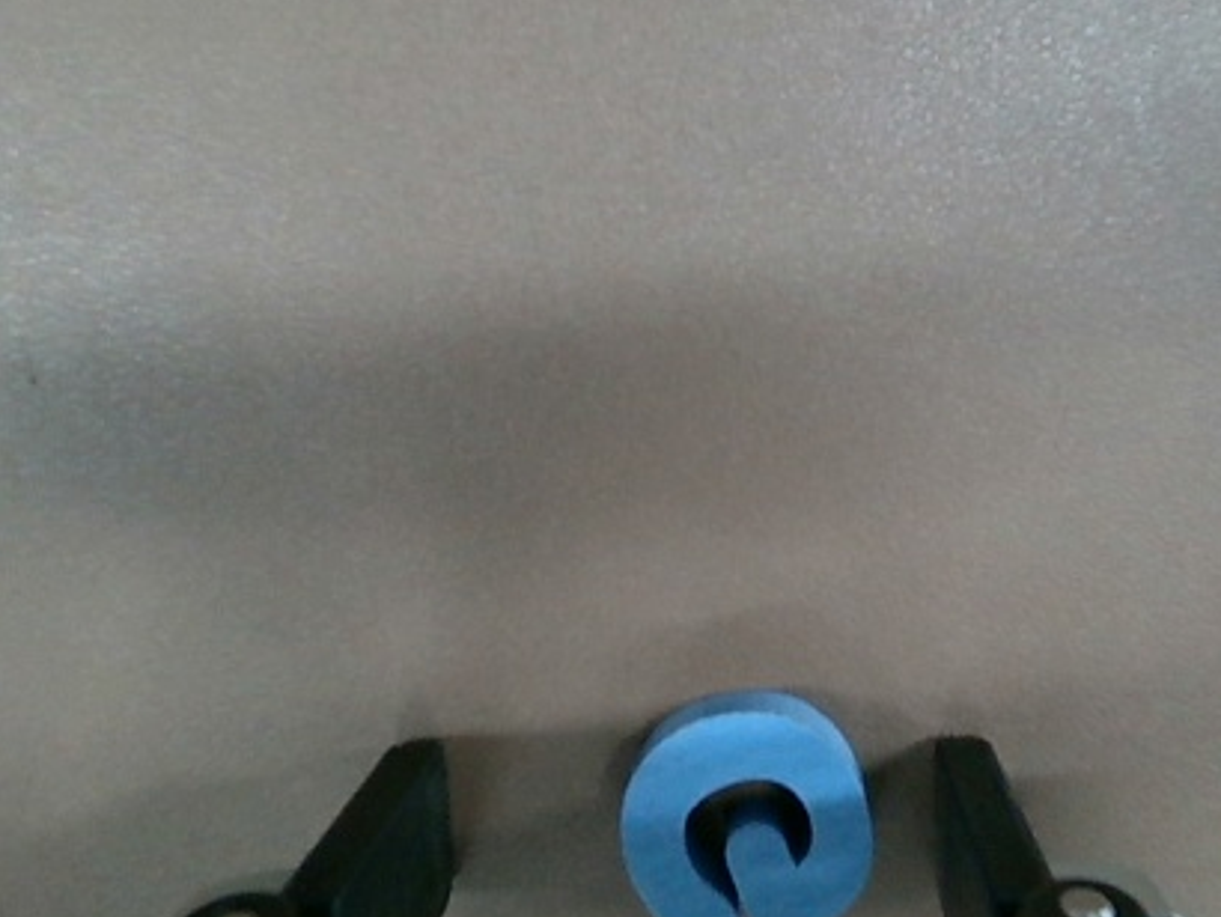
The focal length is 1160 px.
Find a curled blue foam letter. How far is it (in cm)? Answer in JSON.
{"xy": [763, 754], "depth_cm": 14.2}
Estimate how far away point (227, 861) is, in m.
0.153
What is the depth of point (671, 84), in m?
0.140
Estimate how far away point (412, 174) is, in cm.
14.2
